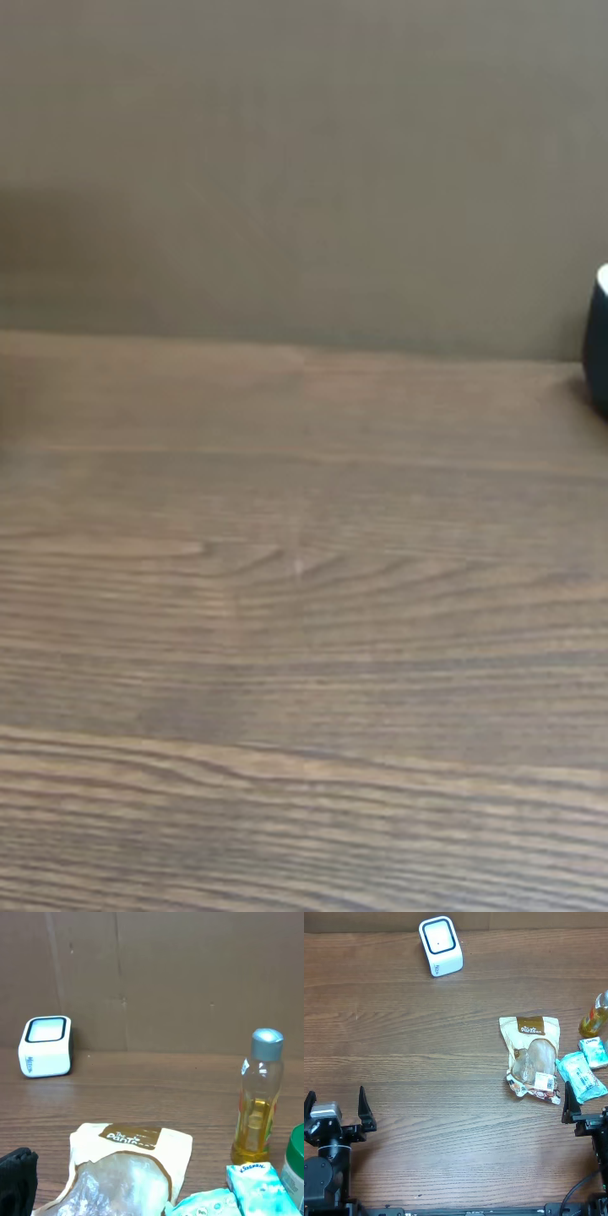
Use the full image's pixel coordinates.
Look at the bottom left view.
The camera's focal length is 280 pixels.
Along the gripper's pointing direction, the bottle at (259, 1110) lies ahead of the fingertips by 17 cm.
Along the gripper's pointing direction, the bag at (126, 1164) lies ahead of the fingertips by 14 cm.
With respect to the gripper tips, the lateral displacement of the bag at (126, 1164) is 6 cm left.
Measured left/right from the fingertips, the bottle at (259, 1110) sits 8 cm right.
